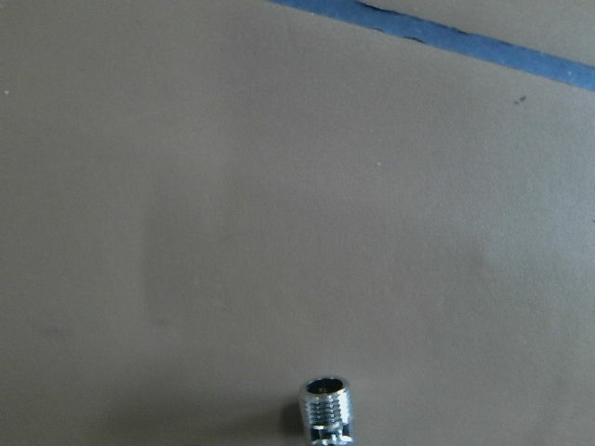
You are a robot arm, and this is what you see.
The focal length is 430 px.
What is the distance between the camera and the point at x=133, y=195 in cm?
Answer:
19.0 cm
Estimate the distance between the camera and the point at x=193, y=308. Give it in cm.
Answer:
19.3 cm
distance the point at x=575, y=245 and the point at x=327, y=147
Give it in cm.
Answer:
12.1 cm
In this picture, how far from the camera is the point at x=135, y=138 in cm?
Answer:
18.8 cm
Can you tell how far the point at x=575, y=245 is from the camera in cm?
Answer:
19.5 cm
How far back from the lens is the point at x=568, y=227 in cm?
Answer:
19.4 cm
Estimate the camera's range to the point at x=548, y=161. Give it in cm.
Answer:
19.2 cm
